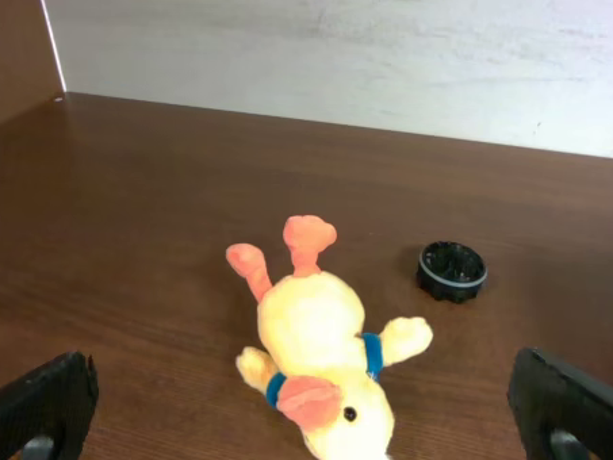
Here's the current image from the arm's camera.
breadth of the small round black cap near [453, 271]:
50 millimeters
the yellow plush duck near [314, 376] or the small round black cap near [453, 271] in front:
The yellow plush duck
